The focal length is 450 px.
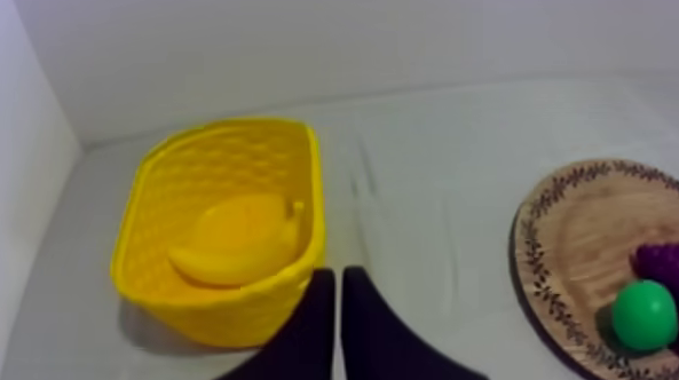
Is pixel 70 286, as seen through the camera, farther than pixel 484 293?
Yes

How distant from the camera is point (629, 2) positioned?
0.607 metres

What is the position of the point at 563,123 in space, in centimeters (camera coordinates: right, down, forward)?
(33.5, -10.1, 59.6)

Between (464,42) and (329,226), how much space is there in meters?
0.366

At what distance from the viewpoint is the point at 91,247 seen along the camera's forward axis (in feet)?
1.721

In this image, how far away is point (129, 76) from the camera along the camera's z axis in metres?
0.611

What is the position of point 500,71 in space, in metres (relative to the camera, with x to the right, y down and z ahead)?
(0.267, -0.197, 0.682)

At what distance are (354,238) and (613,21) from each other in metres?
0.598

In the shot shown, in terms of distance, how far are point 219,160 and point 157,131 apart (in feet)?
0.833

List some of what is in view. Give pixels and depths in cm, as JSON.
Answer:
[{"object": "banana", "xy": [234, 248], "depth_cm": 48.0}, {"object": "yellow basket", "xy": [156, 206], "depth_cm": 44.5}, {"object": "board", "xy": [589, 223], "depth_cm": 46.6}, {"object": "pear", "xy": [645, 315], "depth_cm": 32.3}]

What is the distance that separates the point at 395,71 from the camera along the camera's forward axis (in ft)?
2.188

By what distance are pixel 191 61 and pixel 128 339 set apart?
0.402 m

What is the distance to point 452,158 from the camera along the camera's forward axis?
56.9cm

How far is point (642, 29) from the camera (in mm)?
639

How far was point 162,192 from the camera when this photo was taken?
45.9cm

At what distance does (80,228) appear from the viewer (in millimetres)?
553

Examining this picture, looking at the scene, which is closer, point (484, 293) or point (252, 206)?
point (484, 293)
